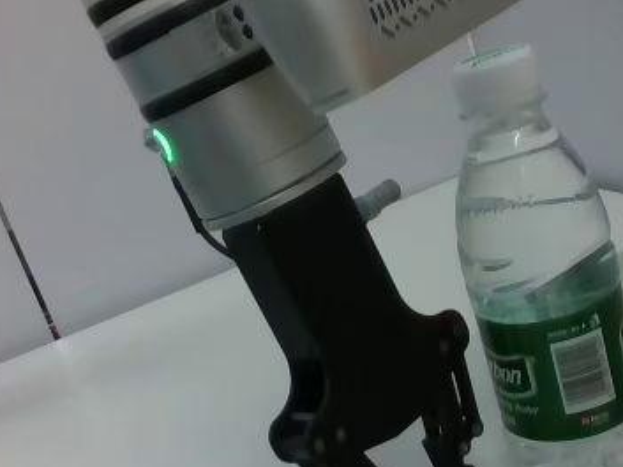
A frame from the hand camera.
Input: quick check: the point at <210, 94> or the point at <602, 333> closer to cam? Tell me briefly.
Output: Closer: the point at <210, 94>
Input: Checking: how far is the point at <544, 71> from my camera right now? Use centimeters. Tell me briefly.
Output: The depth is 82.3 cm.
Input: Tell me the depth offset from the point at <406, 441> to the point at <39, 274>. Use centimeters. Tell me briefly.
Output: It's 31.1 cm farther away.
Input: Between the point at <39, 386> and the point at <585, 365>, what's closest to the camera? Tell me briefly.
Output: The point at <585, 365> sits closer.
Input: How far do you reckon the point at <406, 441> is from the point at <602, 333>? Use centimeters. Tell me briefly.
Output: I'd say 15.2 cm.
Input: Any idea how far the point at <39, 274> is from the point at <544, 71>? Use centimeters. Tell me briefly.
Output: ~41.5 cm
